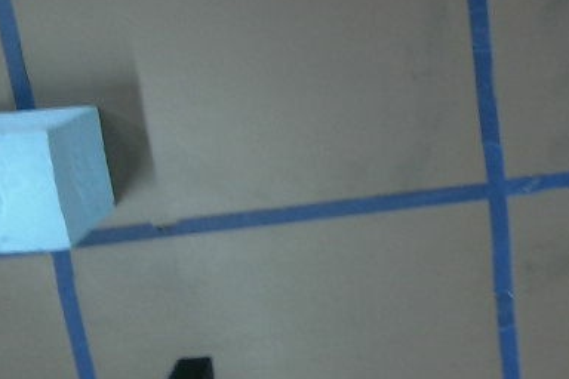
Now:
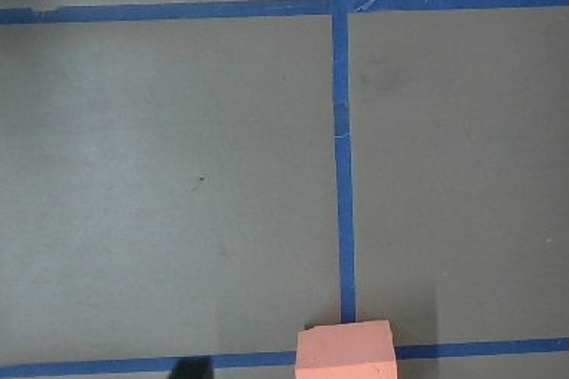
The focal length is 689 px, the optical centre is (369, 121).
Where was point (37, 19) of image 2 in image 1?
[158, 234]
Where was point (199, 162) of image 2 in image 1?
[348, 368]
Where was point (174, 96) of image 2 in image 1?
[315, 303]
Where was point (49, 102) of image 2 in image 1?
[179, 319]
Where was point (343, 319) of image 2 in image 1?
out of view
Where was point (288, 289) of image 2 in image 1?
out of view
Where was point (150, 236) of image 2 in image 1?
out of view
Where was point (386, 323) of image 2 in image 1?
out of view
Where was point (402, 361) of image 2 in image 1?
out of view
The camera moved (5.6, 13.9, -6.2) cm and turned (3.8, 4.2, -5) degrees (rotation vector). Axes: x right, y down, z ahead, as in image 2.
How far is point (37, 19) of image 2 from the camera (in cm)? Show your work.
Match in image 1: (158, 234)
Lens distortion: small
With the camera's turn undone = (158, 234) rotated by (-3.8, -4.2, 5) degrees = (87, 263)
Shift in y = 263 - 19 = 244 px
Pixels from centre = 263 - 121 = 142 px
Depth = (focal length * move down - pixels from centre * move ahead) / shift = (689 * 13.9 - 142 * (-6.2)) / 244 = (9577.1 - (-880.4)) / 244 = 10457.5 / 244 = 42.9 cm
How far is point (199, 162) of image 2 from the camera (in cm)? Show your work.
Match in image 1: (348, 368)
Lens distortion: small
With the camera's turn undone = (348, 368) rotated by (-3.8, -4.2, 5) degrees = (272, 417)
Shift in y = 417 - 162 = 255 px
Pixels from centre = 417 - 121 = 296 px
Depth = (focal length * move down - pixels from centre * move ahead) / shift = (689 * 13.9 - 296 * (-6.2)) / 255 = (9577.1 - (-1835.2)) / 255 = 11412.3 / 255 = 44.8 cm
